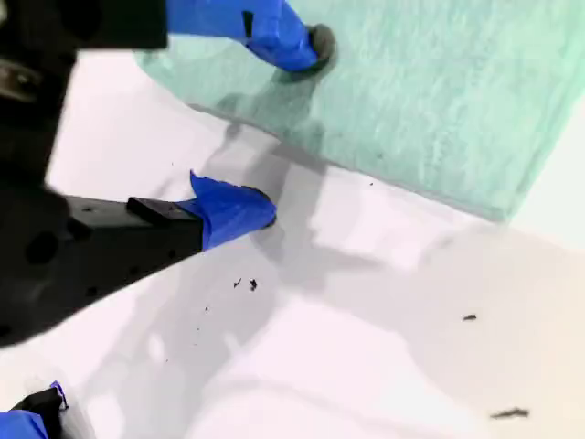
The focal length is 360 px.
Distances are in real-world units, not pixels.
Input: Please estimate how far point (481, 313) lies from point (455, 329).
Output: 0.8 cm.
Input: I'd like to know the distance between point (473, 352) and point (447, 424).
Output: 2.2 cm.
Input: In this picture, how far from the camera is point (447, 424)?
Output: 9.7 cm.
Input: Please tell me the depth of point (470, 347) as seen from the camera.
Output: 9.6 cm.
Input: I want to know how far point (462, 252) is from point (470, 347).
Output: 2.5 cm.
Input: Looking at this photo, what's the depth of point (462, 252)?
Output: 9.9 cm.
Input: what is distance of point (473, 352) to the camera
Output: 9.5 cm.
